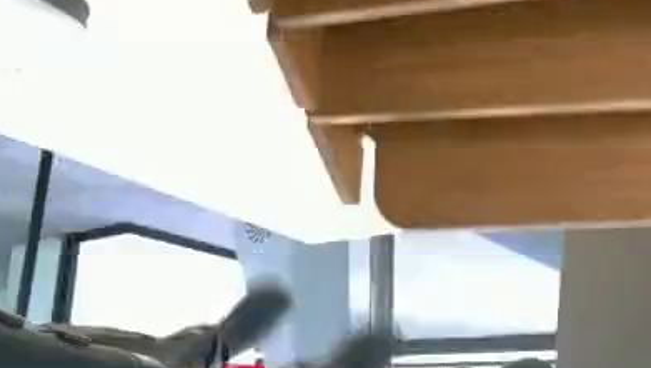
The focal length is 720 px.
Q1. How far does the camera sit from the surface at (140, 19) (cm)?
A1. 34.6 cm.

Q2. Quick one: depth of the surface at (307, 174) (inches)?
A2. Somewhere near 21.5 in.

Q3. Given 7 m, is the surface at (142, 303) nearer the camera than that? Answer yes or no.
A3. Yes

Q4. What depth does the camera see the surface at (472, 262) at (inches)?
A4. It's roughly 149.1 in from the lens.

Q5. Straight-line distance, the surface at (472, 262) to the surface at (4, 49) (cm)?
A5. Best guess: 361.9 cm.

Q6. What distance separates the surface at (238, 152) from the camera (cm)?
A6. It's roughly 51.1 cm from the lens.

